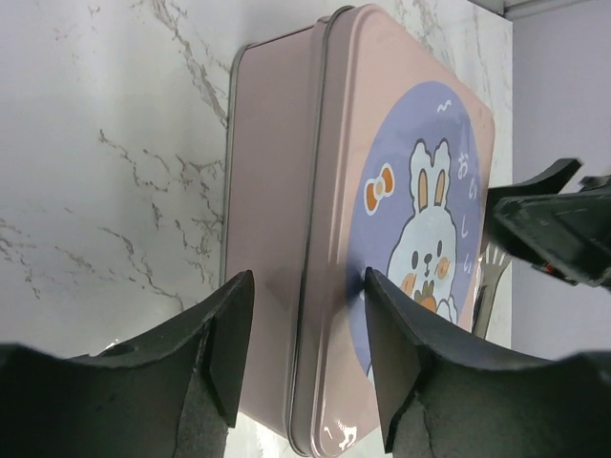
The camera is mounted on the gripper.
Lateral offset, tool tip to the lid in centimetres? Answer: 4.4 right
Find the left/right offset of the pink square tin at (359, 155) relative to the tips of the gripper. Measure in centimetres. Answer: 2.0 right
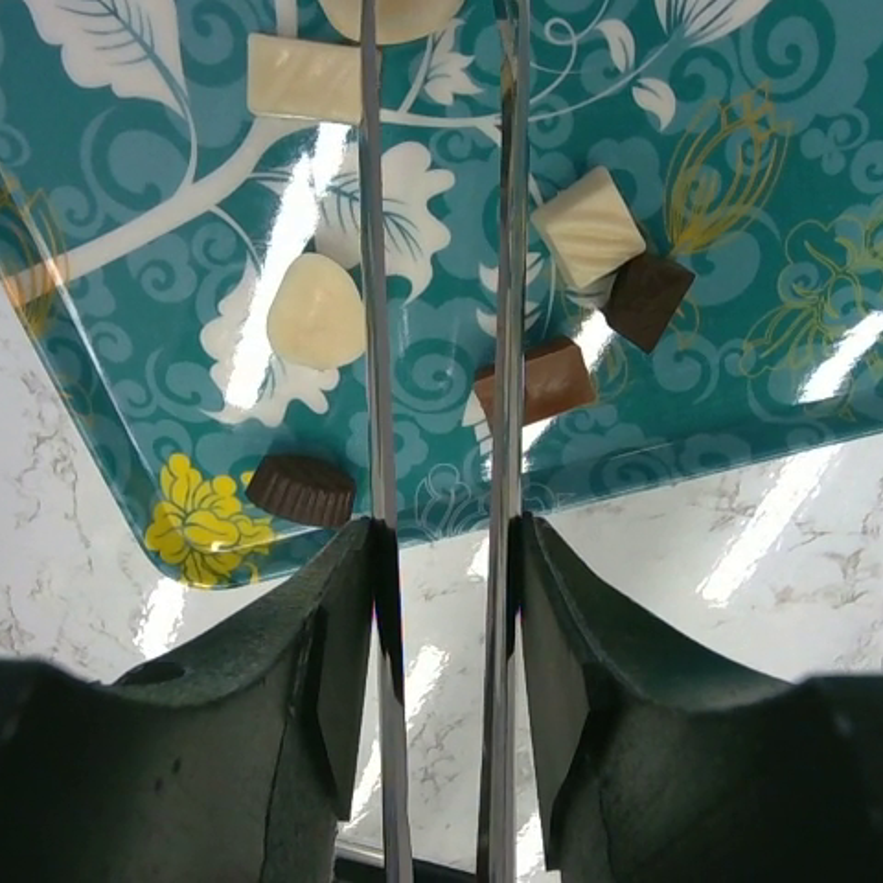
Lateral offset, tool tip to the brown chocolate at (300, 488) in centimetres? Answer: 4.8 left
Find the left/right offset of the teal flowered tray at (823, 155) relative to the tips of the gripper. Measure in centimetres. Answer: 11.5 right
